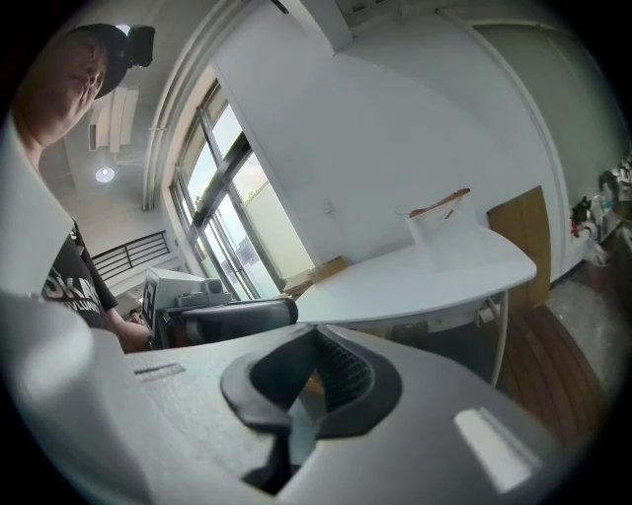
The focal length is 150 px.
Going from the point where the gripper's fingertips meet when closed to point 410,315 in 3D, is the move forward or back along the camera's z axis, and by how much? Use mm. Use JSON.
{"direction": "forward", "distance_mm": 308}

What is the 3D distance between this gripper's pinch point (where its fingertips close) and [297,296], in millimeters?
1258

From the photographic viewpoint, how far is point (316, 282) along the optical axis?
1.210 metres

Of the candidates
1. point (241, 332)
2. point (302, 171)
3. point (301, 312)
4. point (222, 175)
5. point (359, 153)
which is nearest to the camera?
point (241, 332)

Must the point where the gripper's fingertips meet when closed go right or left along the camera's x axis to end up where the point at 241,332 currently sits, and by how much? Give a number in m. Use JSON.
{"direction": "left", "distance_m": 0.056}

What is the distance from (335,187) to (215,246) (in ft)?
9.689

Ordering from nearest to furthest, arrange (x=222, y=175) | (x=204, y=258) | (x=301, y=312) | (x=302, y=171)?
(x=301, y=312)
(x=302, y=171)
(x=222, y=175)
(x=204, y=258)

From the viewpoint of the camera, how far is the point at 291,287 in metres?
1.307

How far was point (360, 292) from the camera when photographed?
2.348ft

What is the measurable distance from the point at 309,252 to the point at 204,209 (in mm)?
2644

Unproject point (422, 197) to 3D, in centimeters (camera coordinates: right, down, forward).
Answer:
(73.6, -37.7, 87.2)

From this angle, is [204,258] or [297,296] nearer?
[297,296]

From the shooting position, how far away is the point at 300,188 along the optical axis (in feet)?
4.155

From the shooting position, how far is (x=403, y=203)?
37.26 inches

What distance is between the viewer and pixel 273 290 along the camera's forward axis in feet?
7.924

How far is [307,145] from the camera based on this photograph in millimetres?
1108

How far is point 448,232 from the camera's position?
1.380ft

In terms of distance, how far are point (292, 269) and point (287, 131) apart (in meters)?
1.656

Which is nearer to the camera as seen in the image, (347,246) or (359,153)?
(359,153)

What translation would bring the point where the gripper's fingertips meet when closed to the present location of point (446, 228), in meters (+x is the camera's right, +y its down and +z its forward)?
(0.466, -0.136, 0.314)

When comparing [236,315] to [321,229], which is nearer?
[236,315]

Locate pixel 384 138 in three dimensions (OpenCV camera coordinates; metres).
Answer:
(0.487, -0.807, 0.851)

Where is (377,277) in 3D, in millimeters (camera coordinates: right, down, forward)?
(333, 139, 764)

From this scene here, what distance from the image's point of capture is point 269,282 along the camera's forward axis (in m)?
2.393

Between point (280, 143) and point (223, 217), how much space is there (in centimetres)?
192.7

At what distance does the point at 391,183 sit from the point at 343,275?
751mm

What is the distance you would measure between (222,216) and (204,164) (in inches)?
49.53
